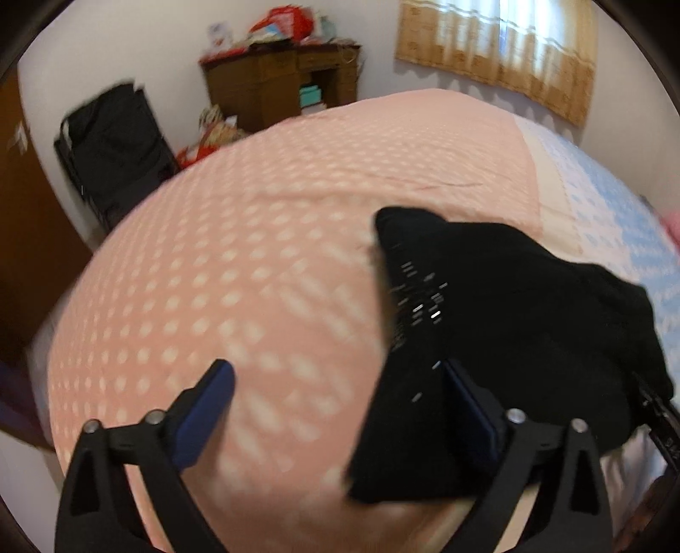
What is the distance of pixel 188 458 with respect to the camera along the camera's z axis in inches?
2.47

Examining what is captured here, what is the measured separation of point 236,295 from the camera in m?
0.14

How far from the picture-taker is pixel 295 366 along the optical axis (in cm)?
11.5

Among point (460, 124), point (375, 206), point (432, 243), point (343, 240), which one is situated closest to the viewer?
point (432, 243)

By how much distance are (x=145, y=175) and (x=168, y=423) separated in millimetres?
1487

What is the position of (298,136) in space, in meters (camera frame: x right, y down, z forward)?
(-0.043, -0.195, 0.288)

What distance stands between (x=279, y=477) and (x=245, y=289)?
99 mm

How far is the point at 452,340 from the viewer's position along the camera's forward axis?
0.10 metres

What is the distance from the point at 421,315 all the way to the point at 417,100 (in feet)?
2.36

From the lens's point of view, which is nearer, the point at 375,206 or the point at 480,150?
the point at 375,206

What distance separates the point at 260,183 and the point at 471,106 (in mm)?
860

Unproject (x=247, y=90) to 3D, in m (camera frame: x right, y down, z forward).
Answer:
(-0.491, -1.165, 1.131)

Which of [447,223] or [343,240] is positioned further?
[343,240]

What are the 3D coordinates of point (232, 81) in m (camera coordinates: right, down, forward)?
(-0.606, -1.271, 1.120)

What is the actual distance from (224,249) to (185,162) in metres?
1.57

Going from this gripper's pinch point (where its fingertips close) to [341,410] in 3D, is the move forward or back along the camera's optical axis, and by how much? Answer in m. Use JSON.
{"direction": "back", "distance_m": 0.027}

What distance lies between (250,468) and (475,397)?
0.09 meters

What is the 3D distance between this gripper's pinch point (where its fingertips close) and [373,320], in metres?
0.03

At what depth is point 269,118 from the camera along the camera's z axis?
4.151 ft

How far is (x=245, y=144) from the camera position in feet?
0.96

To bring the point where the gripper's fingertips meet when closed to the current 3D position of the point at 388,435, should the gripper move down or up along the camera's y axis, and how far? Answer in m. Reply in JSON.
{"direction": "down", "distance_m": 0.021}

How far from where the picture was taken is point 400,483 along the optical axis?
7.3cm

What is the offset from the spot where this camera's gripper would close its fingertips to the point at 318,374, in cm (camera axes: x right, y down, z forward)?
(-0.6, 0.3, -1.7)

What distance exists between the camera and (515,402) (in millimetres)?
81

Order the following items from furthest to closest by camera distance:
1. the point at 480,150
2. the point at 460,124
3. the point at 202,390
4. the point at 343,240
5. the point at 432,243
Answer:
the point at 460,124, the point at 480,150, the point at 343,240, the point at 432,243, the point at 202,390

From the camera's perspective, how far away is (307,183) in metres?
0.21

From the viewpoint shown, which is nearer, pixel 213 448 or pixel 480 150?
pixel 213 448
